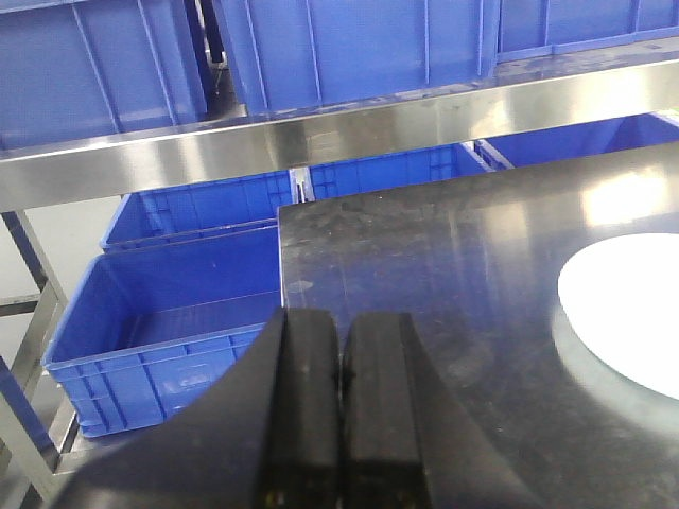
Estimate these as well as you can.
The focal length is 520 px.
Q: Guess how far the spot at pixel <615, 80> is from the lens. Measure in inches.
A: About 23.3 in from the camera.
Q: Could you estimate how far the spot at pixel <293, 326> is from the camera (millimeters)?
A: Its depth is about 108 mm.
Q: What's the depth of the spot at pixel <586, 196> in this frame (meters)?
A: Estimated at 0.556 m.
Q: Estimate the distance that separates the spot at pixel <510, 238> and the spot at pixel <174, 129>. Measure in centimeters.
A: About 38.2 cm, straight-line.
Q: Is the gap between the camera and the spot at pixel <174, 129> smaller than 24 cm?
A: No
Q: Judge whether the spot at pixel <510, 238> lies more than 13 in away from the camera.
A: Yes
